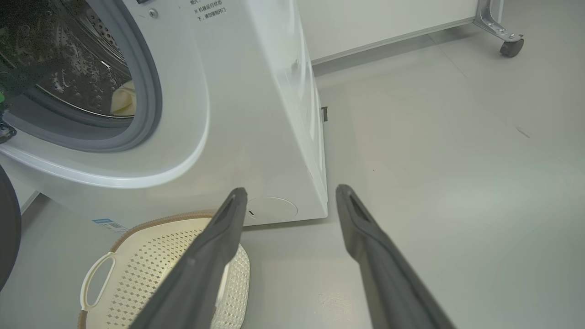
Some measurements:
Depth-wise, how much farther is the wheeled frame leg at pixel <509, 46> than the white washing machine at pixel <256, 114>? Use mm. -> 364
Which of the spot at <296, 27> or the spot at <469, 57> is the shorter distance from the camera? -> spot at <296, 27>
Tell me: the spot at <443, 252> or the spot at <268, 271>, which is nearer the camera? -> spot at <443, 252>
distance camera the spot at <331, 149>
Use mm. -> 645
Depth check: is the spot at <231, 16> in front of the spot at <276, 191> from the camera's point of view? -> Yep.
